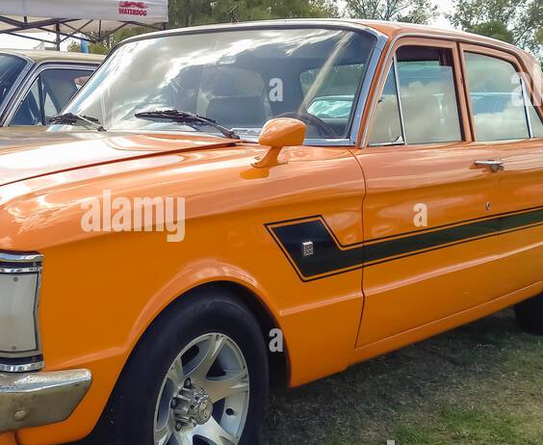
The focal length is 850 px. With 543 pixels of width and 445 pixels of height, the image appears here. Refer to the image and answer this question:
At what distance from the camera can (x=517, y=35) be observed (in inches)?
3311

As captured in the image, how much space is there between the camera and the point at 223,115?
3603 millimetres

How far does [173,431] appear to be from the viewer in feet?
9.05

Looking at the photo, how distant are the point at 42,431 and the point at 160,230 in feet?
2.23

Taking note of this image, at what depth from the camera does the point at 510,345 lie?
5.17m

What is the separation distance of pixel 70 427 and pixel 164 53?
2.19 m

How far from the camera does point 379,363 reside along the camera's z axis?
4.67 m

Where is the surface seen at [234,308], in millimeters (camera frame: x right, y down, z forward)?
(-122, 281, 2788)

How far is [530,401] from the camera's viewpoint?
4276mm

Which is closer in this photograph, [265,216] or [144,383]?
[144,383]

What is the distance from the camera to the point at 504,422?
13.0 ft

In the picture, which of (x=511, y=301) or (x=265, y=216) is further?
(x=511, y=301)

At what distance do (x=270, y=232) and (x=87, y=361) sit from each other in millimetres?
884

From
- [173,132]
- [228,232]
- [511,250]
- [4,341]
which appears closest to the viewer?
[4,341]

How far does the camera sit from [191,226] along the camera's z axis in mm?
2645

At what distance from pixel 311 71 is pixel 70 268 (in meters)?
1.71

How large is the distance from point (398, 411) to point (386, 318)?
0.64 metres

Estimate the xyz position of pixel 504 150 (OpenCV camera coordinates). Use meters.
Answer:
(1.13, -0.35, 4.47)

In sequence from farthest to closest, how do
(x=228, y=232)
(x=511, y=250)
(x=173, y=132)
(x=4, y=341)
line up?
(x=511, y=250)
(x=173, y=132)
(x=228, y=232)
(x=4, y=341)

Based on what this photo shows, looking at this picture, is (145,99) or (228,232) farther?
(145,99)

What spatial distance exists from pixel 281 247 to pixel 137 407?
2.69 ft

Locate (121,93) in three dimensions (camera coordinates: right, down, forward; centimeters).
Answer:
(-69, -60, 392)

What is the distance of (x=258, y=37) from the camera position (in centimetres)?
386
